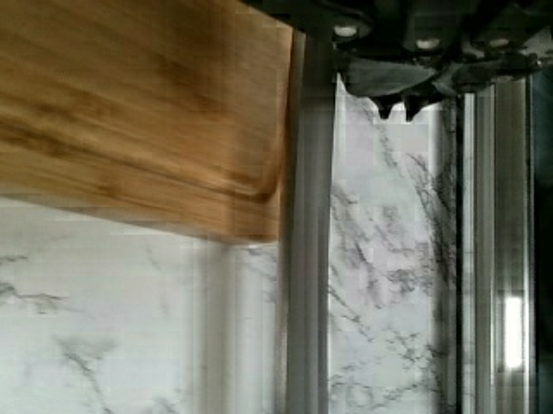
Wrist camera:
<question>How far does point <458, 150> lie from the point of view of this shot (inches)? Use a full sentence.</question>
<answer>The distance between the lens and point <458, 150> is 13.6 in.</answer>
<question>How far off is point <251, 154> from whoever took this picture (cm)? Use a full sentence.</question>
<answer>The camera sees point <251, 154> at a depth of 20.3 cm.</answer>
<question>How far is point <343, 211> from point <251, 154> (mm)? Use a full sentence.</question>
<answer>A string stretched from point <343, 211> to point <251, 154> would measure 82 mm.</answer>
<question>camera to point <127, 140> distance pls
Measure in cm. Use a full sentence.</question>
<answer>Relative to the camera, point <127, 140> sits at a depth of 16.8 cm.</answer>
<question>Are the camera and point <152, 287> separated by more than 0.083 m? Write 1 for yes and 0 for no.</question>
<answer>1</answer>
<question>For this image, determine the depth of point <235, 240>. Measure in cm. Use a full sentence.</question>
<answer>In camera coordinates, point <235, 240> has a depth of 20.6 cm.</answer>
